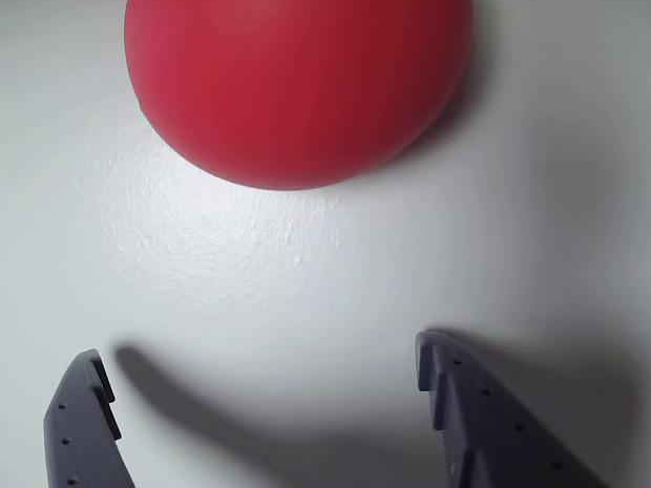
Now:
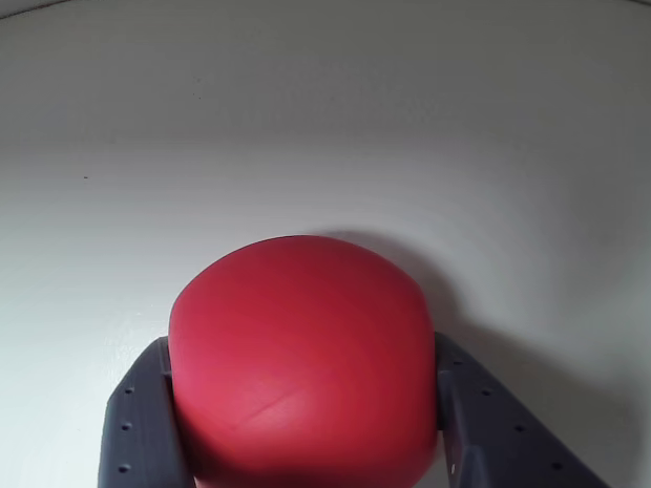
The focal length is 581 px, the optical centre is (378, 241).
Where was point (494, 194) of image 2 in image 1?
out of view
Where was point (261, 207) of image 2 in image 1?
out of view
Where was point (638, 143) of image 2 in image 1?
out of view
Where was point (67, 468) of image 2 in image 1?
[56, 203]
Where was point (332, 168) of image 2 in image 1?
out of view
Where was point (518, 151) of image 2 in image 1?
out of view
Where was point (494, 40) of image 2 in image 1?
out of view
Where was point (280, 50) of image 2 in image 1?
out of view
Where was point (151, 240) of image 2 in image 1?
out of view
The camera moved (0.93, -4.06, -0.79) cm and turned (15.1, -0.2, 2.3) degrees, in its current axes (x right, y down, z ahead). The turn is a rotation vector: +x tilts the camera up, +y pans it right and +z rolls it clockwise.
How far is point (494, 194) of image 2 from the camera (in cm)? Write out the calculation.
Match in image 1: out of view, so can't triangulate
Depth ≈ 16.0 cm
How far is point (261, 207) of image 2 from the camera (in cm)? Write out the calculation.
Match in image 1: out of view, so can't triangulate
Depth ≈ 15.8 cm
